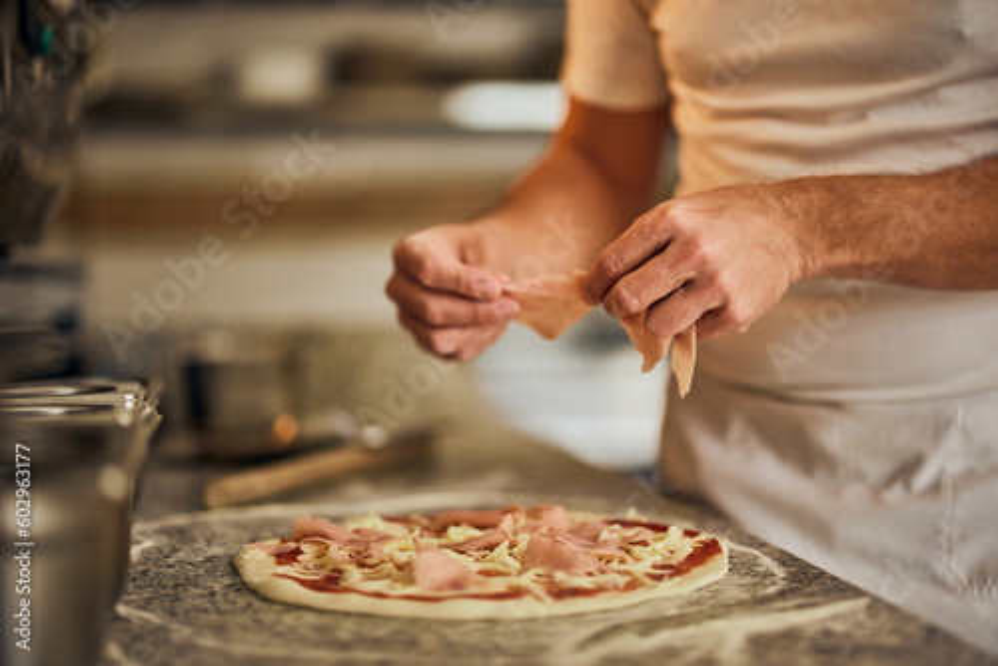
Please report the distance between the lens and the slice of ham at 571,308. Maybe 103 centimeters.
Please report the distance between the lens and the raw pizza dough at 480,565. Maybe 90 centimeters.
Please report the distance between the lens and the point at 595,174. Maybe 124 centimeters.
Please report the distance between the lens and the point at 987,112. Maybe 103 centimeters.
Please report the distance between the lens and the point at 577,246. Maybe 121 centimeters.
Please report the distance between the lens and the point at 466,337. Maybe 109 centimeters.
